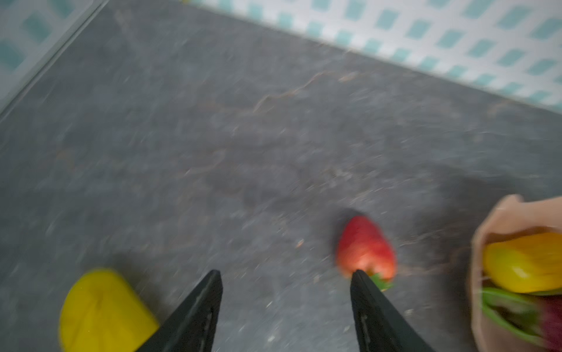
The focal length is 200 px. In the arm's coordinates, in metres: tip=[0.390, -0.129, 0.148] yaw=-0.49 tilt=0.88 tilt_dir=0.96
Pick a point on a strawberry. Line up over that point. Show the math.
Strawberry: pixel (366, 252)
Spot straight below the gripper: (264, 271)
Offset right in the image ≈ 0.099 m
Offset up in the image ≈ 0.018 m
Image right, in the arm's axes = (cos(yaw), sin(yaw)) = (cos(-0.49), sin(-0.49)) = (0.882, -0.471)
Image up, in the arm's axes = (-sin(yaw), cos(yaw)) = (0.471, 0.882)
Move = offset right × image right + offset up × image up = 0.099 × (0.882, -0.471) + 0.018 × (0.471, 0.882) = (0.096, -0.031) m
Goal = tip + move = (0.390, -0.129) + (0.096, -0.031) = (0.486, -0.160) m
Length of the move = √(0.096² + (-0.031)²) = 0.101 m
Lined up to begin with (within 0.02 m)? 0.101 ≥ 0.02, so no
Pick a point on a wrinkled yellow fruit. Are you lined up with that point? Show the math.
Wrinkled yellow fruit: pixel (108, 321)
Spot straight below the gripper: (264, 271)
Offset right in the image ≈ -0.124 m
Offset up in the image ≈ -0.030 m
Image right, in the arm's axes = (cos(yaw), sin(yaw)) = (cos(-0.49), sin(-0.49)) = (0.882, -0.471)
Image up, in the arm's axes = (-sin(yaw), cos(yaw)) = (0.471, 0.882)
Move = offset right × image right + offset up × image up = -0.124 × (0.882, -0.471) + (-0.030) × (0.471, 0.882) = (-0.123, 0.032) m
Goal = tip + move = (0.390, -0.129) + (-0.123, 0.032) = (0.267, -0.097) m
Length of the move = √((-0.123)² + 0.032²) = 0.127 m
Lined up (within 0.02 m)? 0.127 ≥ 0.02, so no
